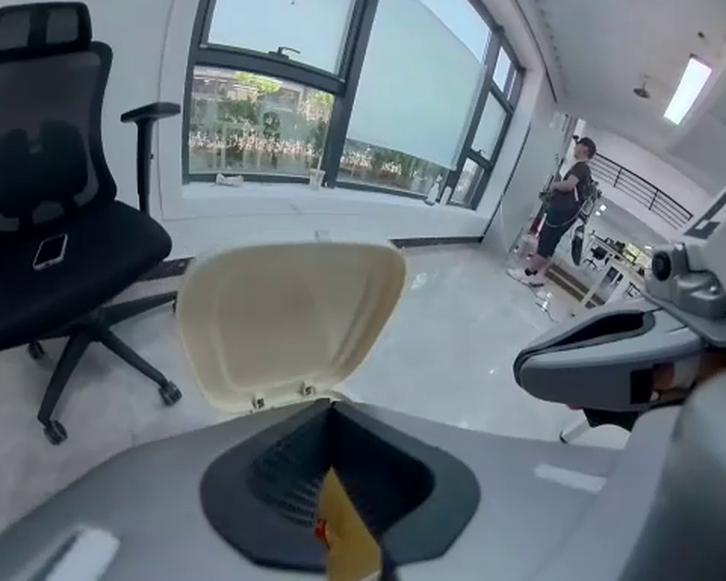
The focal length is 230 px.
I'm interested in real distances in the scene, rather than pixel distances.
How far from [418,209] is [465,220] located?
3.455 feet

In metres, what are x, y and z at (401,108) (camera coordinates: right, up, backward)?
(0.346, 1.427, -1.526)

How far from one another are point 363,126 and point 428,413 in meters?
1.772

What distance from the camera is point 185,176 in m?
0.865

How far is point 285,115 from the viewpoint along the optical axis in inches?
43.06

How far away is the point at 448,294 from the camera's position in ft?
5.169

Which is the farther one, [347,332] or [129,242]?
[129,242]

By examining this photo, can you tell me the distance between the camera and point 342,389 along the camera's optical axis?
304mm

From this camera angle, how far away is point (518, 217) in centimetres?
281.6

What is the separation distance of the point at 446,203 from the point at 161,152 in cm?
271.2

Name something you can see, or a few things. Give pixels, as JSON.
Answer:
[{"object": "phone", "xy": [50, 251]}]

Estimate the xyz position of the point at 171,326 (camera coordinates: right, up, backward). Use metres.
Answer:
(-0.725, -0.139, -0.682)

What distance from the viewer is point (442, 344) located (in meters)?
1.108

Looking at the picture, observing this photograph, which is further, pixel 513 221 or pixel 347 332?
pixel 513 221

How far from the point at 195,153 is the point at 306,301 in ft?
4.340

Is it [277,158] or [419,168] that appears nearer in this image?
[277,158]

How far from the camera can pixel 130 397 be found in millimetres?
431

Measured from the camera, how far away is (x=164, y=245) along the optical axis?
15.69 inches
